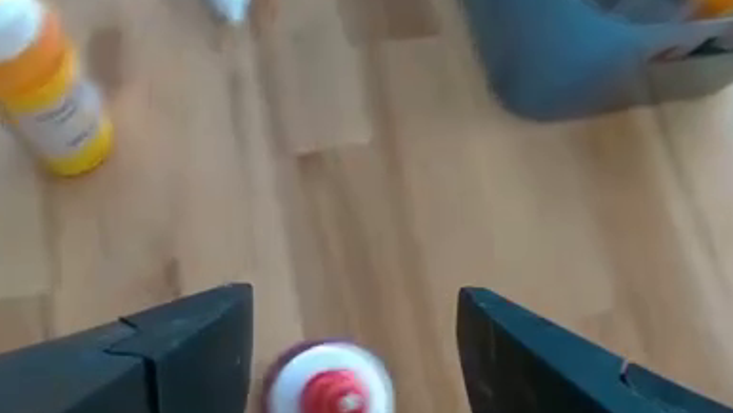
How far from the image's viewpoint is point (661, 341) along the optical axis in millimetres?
259

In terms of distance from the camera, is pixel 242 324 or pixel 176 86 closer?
pixel 242 324

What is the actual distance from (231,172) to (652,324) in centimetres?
18.2

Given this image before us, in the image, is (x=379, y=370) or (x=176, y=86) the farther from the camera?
(x=176, y=86)

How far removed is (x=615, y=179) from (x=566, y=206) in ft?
0.09

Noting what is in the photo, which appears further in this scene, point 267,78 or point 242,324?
point 267,78

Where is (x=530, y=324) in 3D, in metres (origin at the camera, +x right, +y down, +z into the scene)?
(0.023, 0.017, 0.090)

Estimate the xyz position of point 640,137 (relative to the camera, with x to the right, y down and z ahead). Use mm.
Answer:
(122, -31, 289)

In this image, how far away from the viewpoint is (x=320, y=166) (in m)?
0.26

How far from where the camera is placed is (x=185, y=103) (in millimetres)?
258

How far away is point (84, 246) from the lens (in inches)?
9.14

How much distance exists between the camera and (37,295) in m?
0.22

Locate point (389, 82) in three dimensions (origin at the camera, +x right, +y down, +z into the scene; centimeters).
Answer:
(0.9, -5.5, 27.8)

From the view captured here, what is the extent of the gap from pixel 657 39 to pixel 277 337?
0.17 m

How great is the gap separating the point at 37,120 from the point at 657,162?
0.835 ft

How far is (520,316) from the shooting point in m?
0.09

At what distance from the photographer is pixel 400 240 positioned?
255 millimetres

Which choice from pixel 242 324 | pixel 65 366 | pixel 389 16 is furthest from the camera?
pixel 389 16

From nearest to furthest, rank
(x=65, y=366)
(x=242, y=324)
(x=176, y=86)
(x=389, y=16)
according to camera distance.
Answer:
(x=65, y=366)
(x=242, y=324)
(x=176, y=86)
(x=389, y=16)

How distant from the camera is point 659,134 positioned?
291mm

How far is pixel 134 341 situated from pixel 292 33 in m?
0.23

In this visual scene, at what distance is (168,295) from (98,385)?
0.610ft

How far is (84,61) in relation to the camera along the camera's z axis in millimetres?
257
